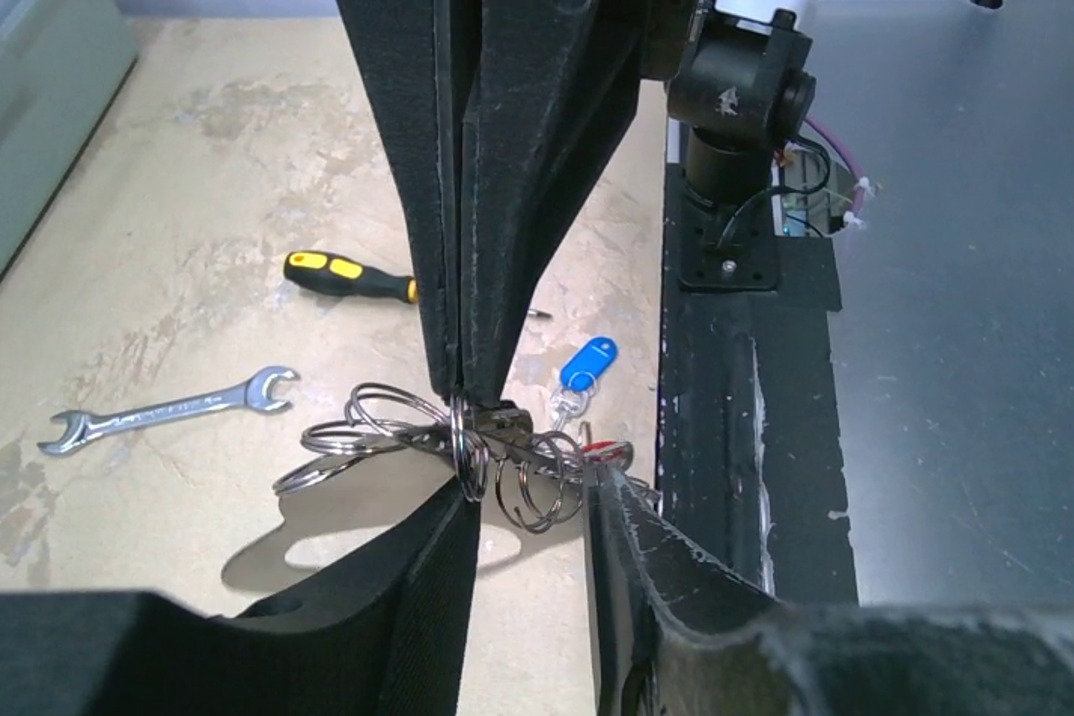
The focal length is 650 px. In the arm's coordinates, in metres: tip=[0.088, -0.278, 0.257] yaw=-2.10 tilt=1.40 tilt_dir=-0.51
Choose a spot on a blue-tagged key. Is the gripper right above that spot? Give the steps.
Blue-tagged key: at (580, 373)
Spot straight below the gripper: (594, 645)
Offset right in the image ≈ -0.007 m
Offset up in the image ≈ 0.170 m
Image right, in the arm's axes = (cos(yaw), sin(yaw)) = (cos(-2.10), sin(-2.10)) = (-0.505, -0.863)
Image up, in the arm's axes = (-sin(yaw), cos(yaw)) = (0.863, -0.505)
Move = offset right × image right + offset up × image up = -0.007 × (-0.505, -0.863) + 0.170 × (0.863, -0.505) = (0.150, -0.080) m
Goal = tip + move = (0.088, -0.278) + (0.150, -0.080) = (0.238, -0.358) m
Length of the move = √(0.150² + (-0.080)²) = 0.170 m
Lined up (within 0.02 m)? 0.170 ≥ 0.02, so no
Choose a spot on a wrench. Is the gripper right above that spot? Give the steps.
Wrench: at (247, 395)
Spot straight below the gripper: (594, 645)
Offset right in the image ≈ -0.235 m
Offset up in the image ≈ 0.159 m
Image right, in the arm's axes = (cos(yaw), sin(yaw)) = (cos(-2.10), sin(-2.10)) = (-0.505, -0.863)
Image up, in the arm's axes = (-sin(yaw), cos(yaw)) = (0.863, -0.505)
Move = offset right × image right + offset up × image up = -0.235 × (-0.505, -0.863) + 0.159 × (0.863, -0.505) = (0.256, 0.123) m
Goal = tip + move = (0.088, -0.278) + (0.256, 0.123) = (0.344, -0.155) m
Length of the move = √(0.256² + 0.123²) = 0.284 m
Lined up (within 0.02 m)? 0.284 ≥ 0.02, so no
